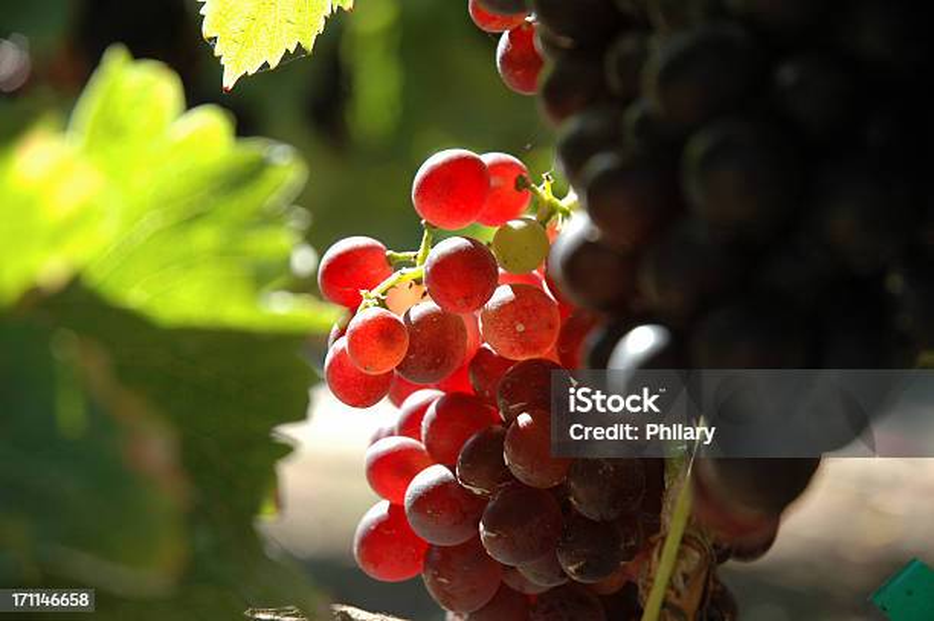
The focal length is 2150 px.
- the green grape at (521, 244) z distance from camera: 45 cm.
- closer to viewer the red grape at (441, 507) vs the dark purple grape at (751, 479): The dark purple grape.
- longest side of the dark purple grape at (751, 479): 2 cm.
- gripper opening for the red grape at (441, 507): 2 cm.
- sensor-to-grape stem at (405, 272) distance: 47 cm.
